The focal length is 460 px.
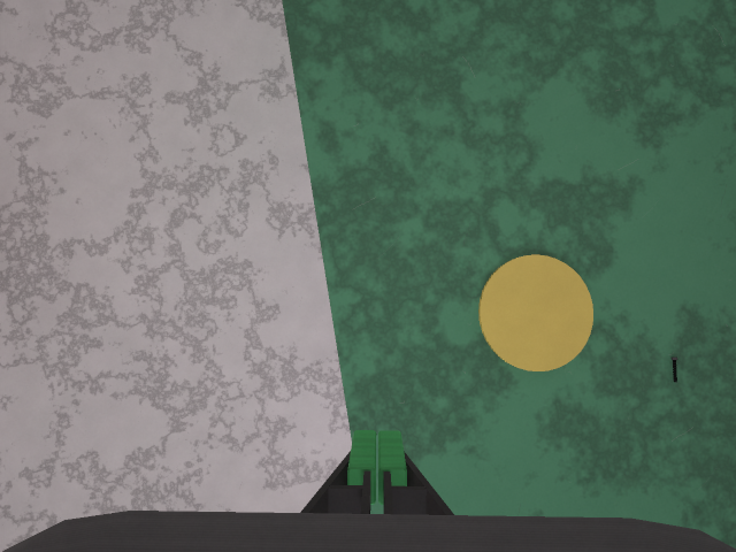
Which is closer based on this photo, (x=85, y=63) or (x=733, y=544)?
(x=733, y=544)

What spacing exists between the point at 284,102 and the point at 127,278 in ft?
2.063

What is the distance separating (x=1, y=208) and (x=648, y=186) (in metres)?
1.438

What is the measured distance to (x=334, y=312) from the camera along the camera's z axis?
1.222 ft

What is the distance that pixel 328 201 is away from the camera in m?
0.379

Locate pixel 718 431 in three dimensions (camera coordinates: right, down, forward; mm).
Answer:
(292, 130, 387)

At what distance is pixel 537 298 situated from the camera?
0.380m

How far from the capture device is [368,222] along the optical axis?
380mm

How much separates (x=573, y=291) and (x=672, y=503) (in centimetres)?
19.0

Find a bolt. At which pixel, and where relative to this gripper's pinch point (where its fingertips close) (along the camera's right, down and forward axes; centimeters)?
[674,368], offset (25.1, 2.2, 23.3)

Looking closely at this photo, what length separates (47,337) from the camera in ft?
3.891

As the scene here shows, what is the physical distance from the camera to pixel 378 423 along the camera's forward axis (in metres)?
0.368

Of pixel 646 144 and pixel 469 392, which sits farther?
pixel 646 144

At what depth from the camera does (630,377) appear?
0.385 meters

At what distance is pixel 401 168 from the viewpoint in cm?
38.5

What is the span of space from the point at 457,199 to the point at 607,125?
5.84 inches

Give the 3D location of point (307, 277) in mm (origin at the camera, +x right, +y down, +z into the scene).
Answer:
(-161, 5, 1241)

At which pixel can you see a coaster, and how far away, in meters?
(536,313), 0.379 meters

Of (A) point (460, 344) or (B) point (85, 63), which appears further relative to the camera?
(B) point (85, 63)
